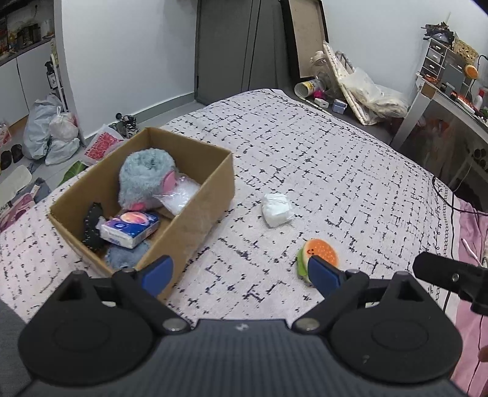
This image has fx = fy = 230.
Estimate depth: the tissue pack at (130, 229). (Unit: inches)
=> About 9.8 inches.
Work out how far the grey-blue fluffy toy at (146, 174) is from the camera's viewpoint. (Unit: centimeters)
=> About 28.1 centimeters from the camera.
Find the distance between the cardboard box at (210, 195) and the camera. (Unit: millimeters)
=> Close to 258 millimeters.
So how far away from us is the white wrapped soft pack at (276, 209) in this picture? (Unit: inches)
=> About 12.2 inches from the camera.
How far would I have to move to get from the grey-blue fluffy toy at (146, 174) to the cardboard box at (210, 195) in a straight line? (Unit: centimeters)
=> I'd say 9.8 centimeters.
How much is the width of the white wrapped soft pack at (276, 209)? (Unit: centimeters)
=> It's about 4.4 centimeters across.
